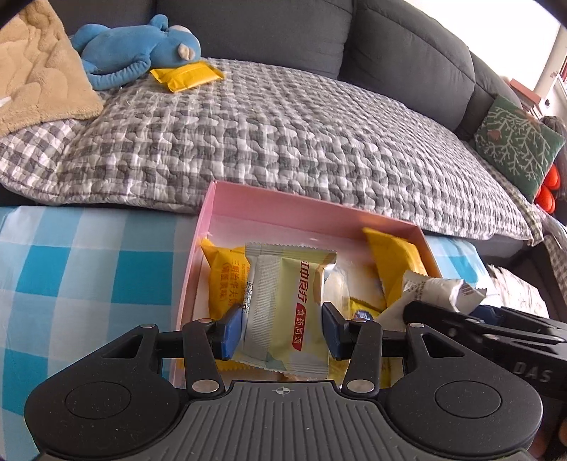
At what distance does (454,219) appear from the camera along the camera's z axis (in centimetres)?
40.5

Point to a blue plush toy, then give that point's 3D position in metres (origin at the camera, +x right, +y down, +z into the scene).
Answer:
[139,45], at (-0.285, -0.393, 0.350)

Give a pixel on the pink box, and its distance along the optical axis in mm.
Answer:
(308, 216), 293 mm

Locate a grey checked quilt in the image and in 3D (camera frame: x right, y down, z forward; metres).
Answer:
[284, 134], at (0.001, -0.142, 0.320)

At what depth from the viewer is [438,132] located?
2.425 feet

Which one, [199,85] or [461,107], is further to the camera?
[461,107]

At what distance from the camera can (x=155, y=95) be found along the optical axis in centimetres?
32.8

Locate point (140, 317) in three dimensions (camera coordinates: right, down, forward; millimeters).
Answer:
(-121, 61, 195)

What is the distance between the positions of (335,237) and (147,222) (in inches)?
8.53

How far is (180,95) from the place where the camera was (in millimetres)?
341

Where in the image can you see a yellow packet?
[186,76]

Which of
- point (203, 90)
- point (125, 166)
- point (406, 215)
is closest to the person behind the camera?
point (125, 166)

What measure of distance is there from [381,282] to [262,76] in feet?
1.703

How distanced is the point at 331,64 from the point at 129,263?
0.776 m

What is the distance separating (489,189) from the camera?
20.29 inches

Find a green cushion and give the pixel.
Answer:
[517,138]

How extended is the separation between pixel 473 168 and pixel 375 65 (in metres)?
0.440

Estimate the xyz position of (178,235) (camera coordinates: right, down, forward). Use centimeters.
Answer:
(-11.0, -1.0, 25.9)

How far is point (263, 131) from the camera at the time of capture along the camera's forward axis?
0.311 meters

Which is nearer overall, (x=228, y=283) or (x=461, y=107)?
(x=228, y=283)

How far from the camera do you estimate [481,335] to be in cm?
10.4

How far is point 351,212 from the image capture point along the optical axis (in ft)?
0.960
